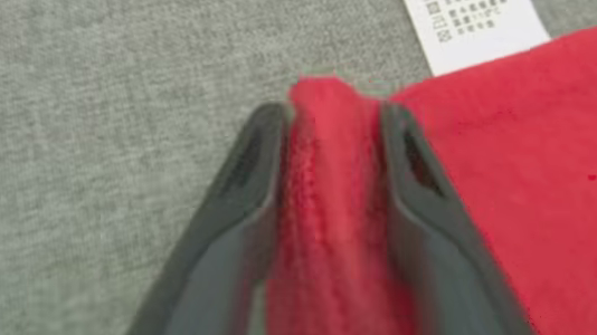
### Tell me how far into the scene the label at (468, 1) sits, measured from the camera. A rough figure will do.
The depth is 11cm.

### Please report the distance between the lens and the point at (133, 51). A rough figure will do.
That's 10cm.

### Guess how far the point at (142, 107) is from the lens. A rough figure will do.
Roughly 10cm.

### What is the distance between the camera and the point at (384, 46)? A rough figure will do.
It's roughly 11cm from the lens.

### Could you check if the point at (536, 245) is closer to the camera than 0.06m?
No

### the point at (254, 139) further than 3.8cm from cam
Yes

